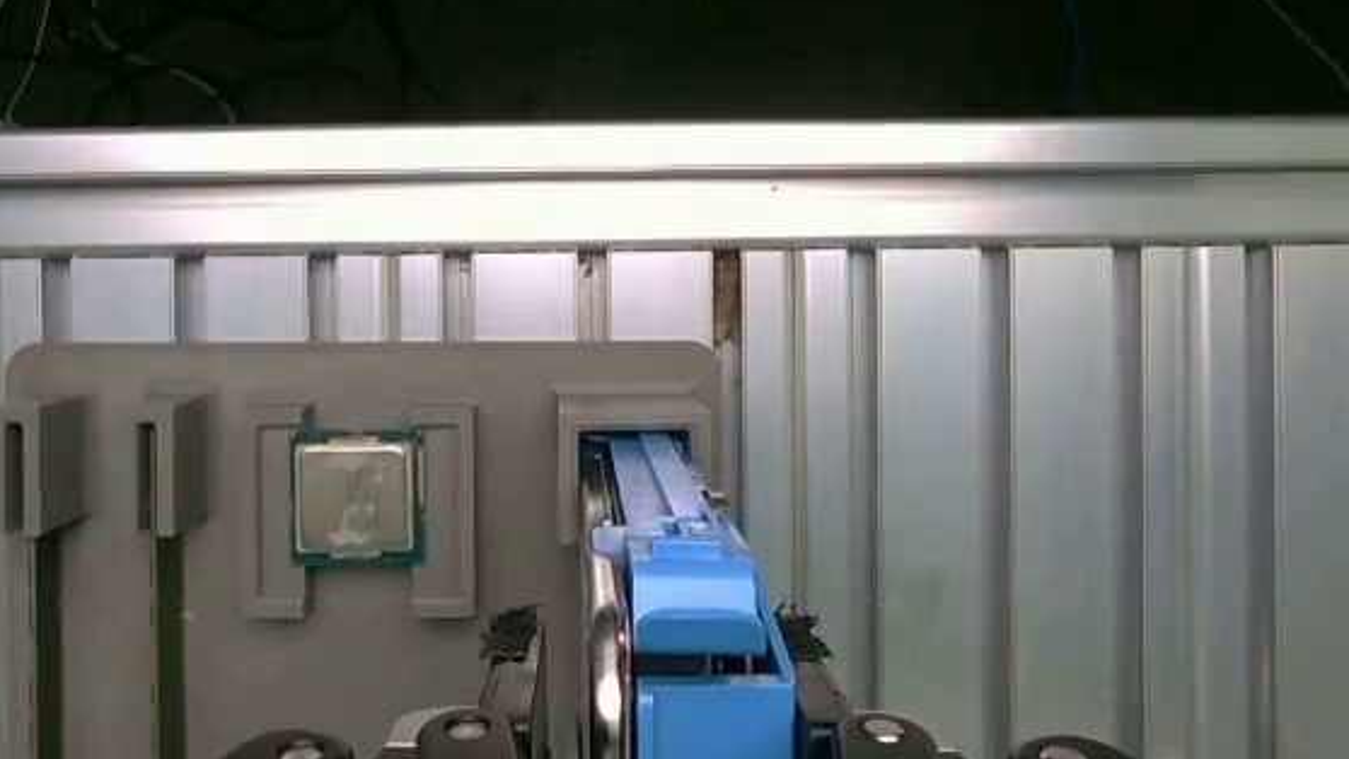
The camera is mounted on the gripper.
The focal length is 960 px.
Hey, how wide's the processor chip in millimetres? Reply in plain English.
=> Probably around 35 mm.
